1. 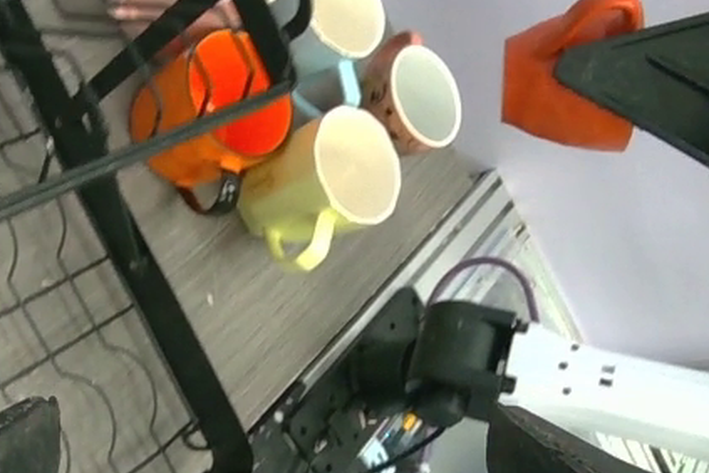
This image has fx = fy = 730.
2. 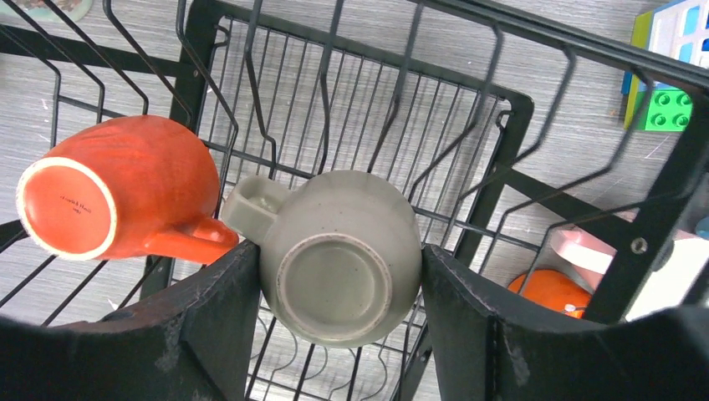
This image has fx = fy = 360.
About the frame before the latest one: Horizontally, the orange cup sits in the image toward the left.
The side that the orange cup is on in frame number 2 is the left.
